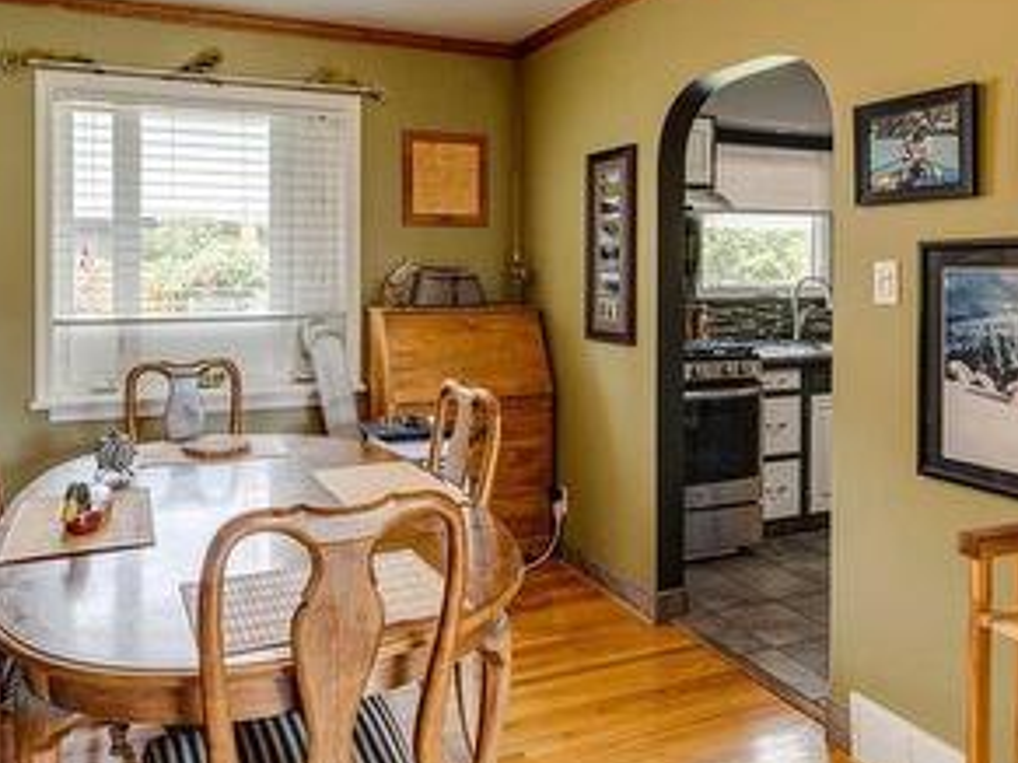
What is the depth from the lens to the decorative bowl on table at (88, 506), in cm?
188.7
